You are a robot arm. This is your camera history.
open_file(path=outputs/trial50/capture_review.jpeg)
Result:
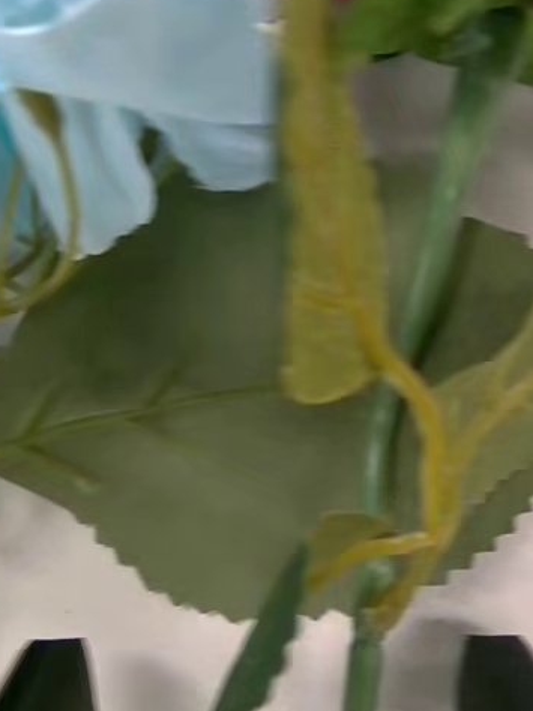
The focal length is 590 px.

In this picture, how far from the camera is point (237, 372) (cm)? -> 11.1 centimeters
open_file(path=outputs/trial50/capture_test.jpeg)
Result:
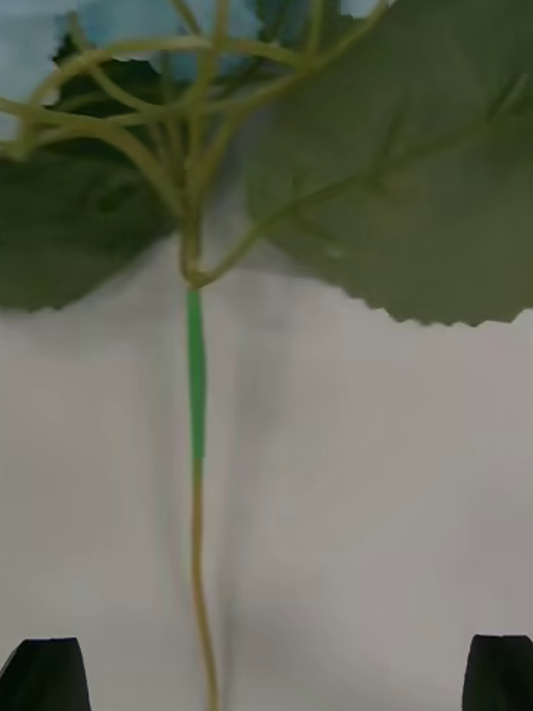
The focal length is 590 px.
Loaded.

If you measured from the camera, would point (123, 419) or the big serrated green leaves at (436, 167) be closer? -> The big serrated green leaves at (436, 167)
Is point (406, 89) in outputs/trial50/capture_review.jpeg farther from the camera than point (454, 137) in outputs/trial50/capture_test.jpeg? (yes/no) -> No
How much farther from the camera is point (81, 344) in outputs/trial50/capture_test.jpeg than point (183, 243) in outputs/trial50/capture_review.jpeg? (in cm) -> 4.6 centimeters
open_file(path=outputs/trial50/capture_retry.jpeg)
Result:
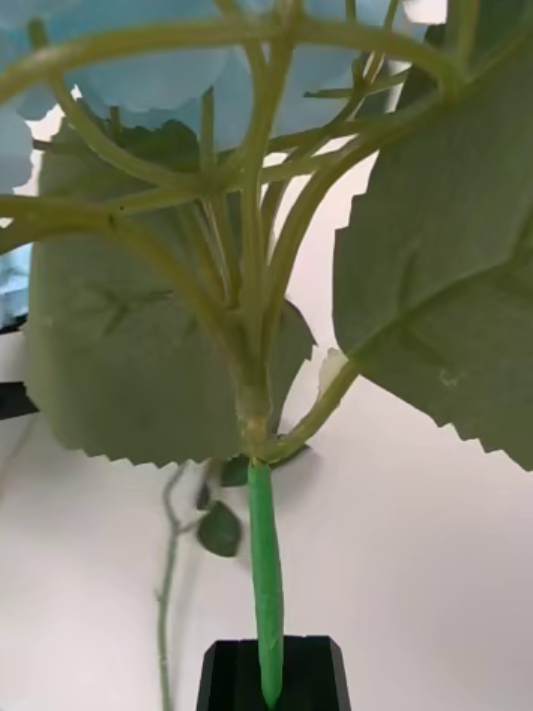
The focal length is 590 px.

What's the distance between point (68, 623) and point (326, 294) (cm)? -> 35.4 centimeters
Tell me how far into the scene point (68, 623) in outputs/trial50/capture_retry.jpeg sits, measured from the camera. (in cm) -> 49.7 centimeters
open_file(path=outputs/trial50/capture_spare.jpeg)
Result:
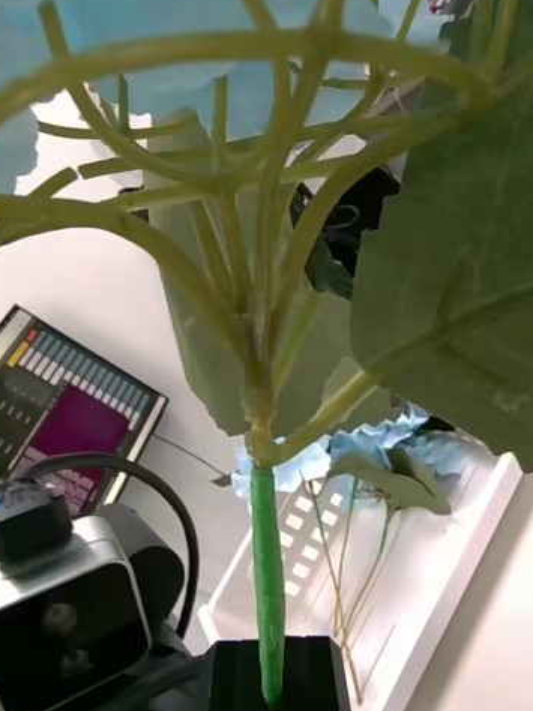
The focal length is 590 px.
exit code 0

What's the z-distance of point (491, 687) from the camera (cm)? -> 46.5 centimeters
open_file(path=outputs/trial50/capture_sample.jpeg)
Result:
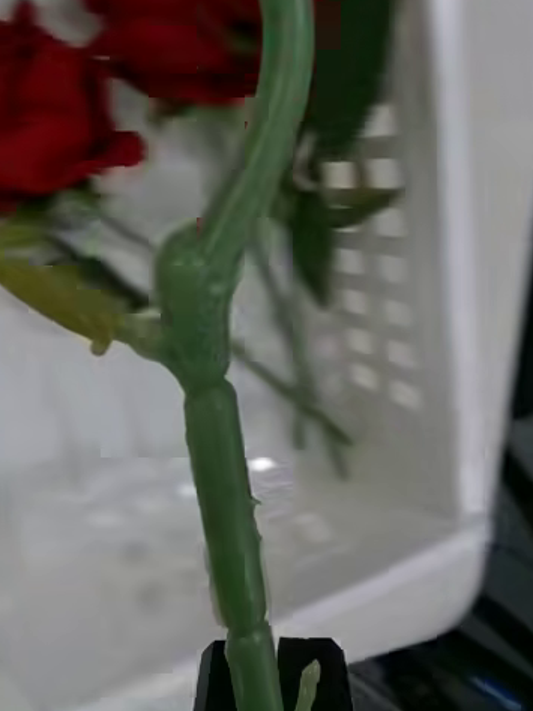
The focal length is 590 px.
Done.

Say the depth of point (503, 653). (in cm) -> 67.5 centimeters
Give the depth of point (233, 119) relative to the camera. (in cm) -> 33.0 centimeters
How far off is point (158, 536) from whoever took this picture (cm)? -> 36.2 centimeters
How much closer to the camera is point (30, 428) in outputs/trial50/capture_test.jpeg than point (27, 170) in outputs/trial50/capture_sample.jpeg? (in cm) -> 7.6 centimeters
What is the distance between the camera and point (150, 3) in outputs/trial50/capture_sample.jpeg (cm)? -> 24.2 centimeters
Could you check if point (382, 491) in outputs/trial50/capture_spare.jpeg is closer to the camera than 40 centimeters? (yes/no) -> No
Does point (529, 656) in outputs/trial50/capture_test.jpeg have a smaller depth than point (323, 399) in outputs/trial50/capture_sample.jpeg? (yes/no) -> Yes
